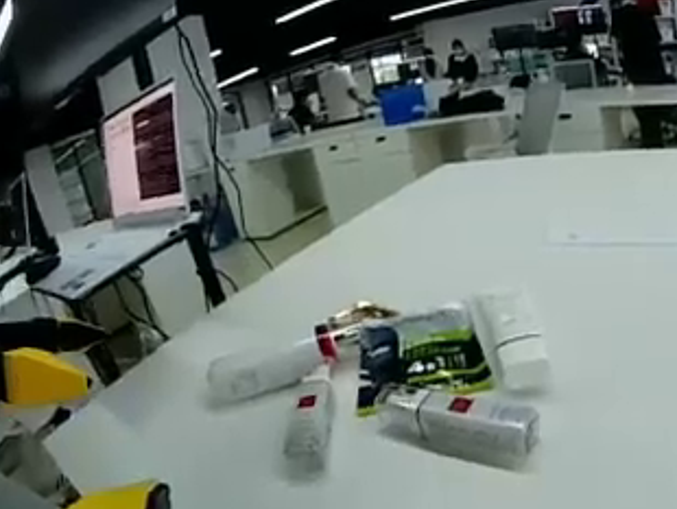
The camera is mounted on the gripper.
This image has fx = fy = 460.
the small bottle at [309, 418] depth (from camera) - 0.341 meters
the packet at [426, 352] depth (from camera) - 0.417 meters
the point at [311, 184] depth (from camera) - 4.240 meters
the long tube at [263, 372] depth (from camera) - 0.438 meters
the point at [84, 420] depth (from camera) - 0.504 meters
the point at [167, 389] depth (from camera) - 0.518 meters
